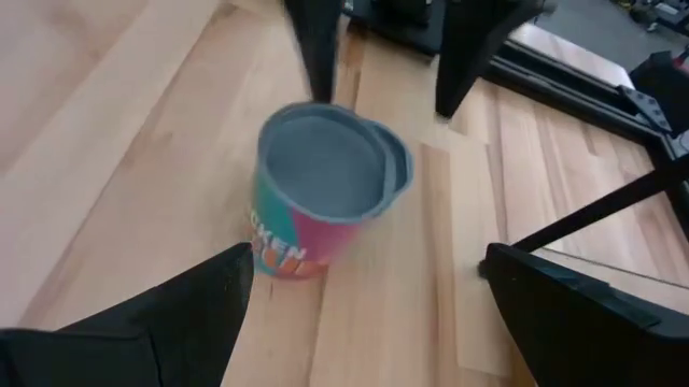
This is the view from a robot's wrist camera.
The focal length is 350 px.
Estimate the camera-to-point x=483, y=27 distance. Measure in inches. The camera sees point x=483, y=27 at a depth of 7.3 inches.
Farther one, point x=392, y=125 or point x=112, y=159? Between point x=392, y=125 and point x=112, y=159, the greater distance from the camera belongs to point x=392, y=125.
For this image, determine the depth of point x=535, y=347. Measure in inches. The distance between the lens and point x=535, y=347 is 3.3 inches.
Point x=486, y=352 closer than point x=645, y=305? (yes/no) No.
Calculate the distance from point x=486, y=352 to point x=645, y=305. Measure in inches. Measured in 3D, the distance from point x=486, y=352 to point x=645, y=305 is 7.4 inches.
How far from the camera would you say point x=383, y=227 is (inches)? From where the picture was taken, point x=383, y=227 is about 9.9 inches away.
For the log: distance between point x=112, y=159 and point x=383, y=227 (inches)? The actual distance between point x=112, y=159 and point x=383, y=227 is close to 7.1 inches.
